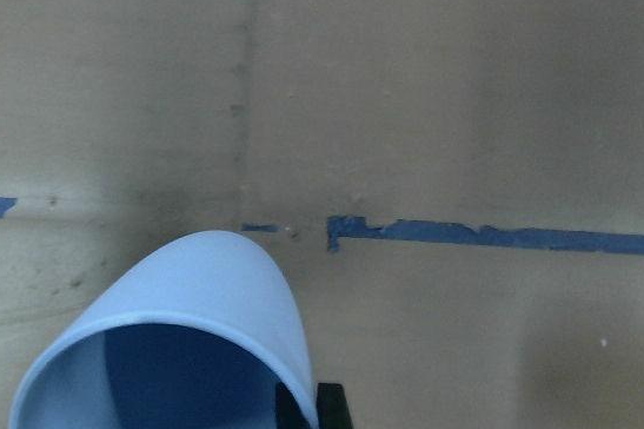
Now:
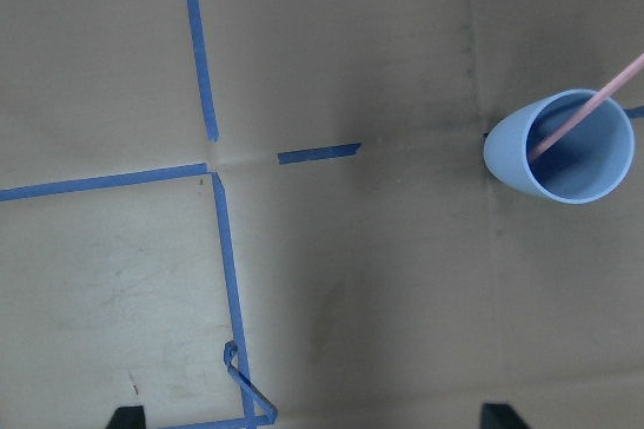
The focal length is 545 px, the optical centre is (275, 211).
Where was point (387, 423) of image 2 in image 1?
out of view
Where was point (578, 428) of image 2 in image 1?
out of view
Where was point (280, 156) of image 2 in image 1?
out of view
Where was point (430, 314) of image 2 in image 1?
out of view
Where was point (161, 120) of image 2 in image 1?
out of view
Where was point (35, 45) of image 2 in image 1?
out of view
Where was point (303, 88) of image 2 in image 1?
out of view
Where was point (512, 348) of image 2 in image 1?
out of view
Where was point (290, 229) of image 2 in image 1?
out of view
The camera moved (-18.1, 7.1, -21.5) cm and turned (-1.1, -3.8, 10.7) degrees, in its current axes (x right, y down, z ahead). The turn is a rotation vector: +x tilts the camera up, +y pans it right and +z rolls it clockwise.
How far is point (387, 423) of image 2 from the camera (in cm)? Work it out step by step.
Match in image 1: out of view, so can't triangulate
Depth ≈ 50.9 cm
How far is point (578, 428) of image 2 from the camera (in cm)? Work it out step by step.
Match in image 1: out of view, so can't triangulate
Depth ≈ 50.9 cm
